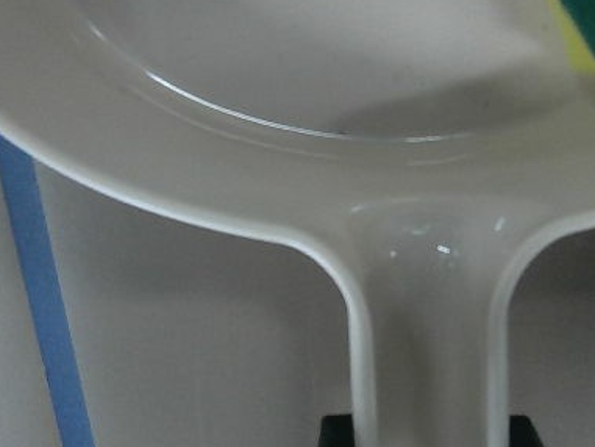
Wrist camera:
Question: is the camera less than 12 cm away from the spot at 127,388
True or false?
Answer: false

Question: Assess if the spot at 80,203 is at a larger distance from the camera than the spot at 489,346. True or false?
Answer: true

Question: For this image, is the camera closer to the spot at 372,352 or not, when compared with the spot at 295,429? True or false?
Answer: true

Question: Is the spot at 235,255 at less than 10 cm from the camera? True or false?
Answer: false

